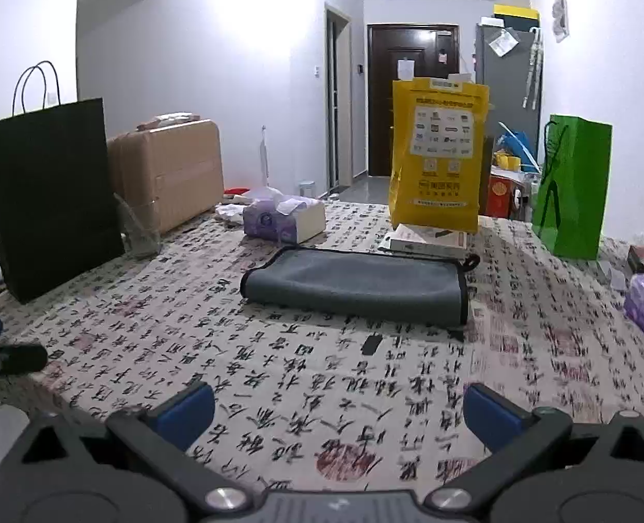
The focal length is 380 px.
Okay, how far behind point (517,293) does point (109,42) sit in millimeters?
2668 millimetres
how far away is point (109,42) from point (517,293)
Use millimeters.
4454 millimetres
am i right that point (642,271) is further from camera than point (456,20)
no
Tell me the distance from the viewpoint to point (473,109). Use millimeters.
646 millimetres
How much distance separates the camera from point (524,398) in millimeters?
314 millimetres
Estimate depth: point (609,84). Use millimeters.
1133 millimetres
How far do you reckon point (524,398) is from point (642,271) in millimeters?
461 millimetres
